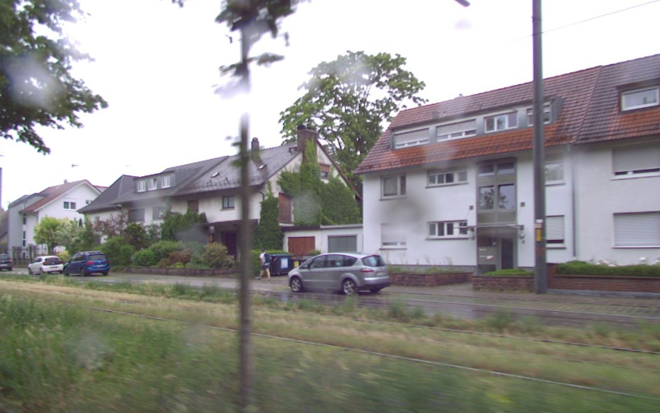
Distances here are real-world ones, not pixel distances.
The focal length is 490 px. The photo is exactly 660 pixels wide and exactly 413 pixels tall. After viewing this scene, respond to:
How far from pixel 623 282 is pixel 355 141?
131 feet

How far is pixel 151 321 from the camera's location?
1146 centimetres

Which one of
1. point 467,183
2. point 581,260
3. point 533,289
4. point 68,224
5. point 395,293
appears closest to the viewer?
point 395,293

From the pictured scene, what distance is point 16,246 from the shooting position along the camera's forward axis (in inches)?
2487

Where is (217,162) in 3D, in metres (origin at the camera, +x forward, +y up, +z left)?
(47.69, 4.12, 10.91)

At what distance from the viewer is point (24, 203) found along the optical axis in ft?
210

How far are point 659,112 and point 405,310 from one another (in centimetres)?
1622

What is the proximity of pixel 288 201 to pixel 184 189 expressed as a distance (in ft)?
36.4

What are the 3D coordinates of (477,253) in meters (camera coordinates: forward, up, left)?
(25.05, -2.31, -7.48)

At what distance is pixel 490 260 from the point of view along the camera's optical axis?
24530 millimetres

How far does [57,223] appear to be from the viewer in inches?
2082

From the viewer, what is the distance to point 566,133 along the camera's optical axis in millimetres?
22772

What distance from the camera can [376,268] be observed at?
1858 centimetres

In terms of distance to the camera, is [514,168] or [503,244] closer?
[503,244]

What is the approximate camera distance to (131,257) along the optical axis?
38.8 m

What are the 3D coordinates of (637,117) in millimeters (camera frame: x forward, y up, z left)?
(21480, 3700, -13151)

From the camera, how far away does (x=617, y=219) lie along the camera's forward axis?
21215 mm

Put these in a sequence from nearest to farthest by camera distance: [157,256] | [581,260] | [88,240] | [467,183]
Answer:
[581,260]
[467,183]
[157,256]
[88,240]

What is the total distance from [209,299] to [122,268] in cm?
2505

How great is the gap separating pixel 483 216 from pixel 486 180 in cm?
174

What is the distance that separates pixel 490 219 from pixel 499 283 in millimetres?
6232

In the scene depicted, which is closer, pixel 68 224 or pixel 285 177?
pixel 285 177

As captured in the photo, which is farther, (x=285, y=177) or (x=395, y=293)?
(x=285, y=177)
